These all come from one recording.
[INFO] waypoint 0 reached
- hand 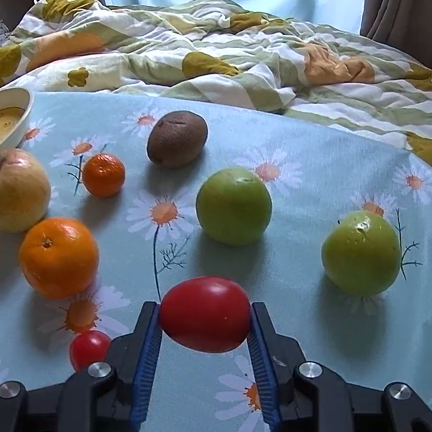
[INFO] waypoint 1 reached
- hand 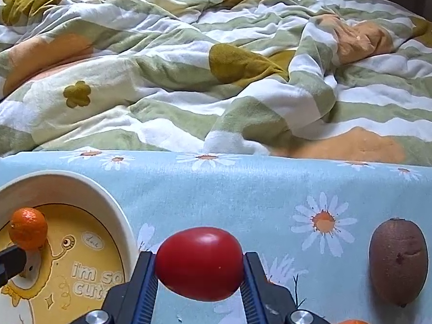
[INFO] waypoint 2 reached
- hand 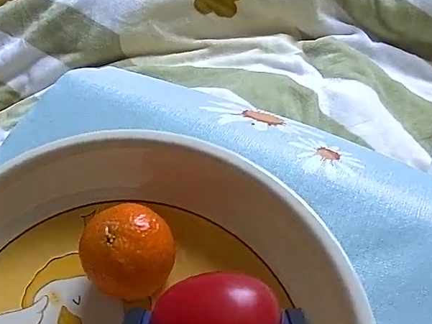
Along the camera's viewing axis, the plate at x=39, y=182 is 18.6 centimetres out.
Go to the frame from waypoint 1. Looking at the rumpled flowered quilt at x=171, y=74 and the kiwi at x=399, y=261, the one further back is the rumpled flowered quilt.
